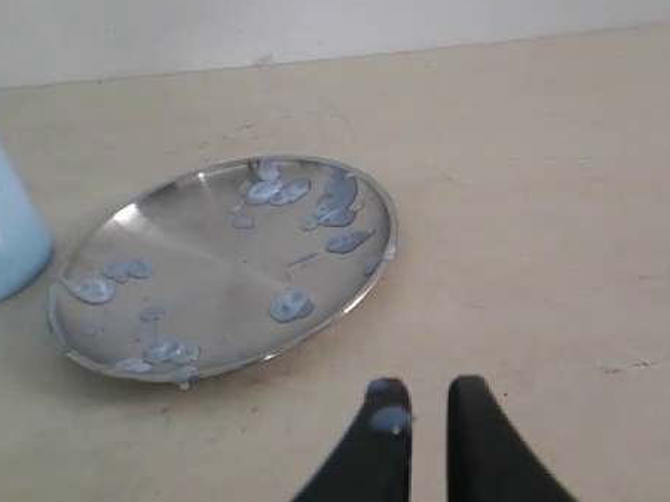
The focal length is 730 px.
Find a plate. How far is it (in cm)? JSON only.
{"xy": [199, 271], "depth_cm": 41.8}
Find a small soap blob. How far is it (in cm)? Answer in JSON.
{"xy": [389, 421], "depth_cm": 10.0}
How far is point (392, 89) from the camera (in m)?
0.597
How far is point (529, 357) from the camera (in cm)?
33.5
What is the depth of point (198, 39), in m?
0.671
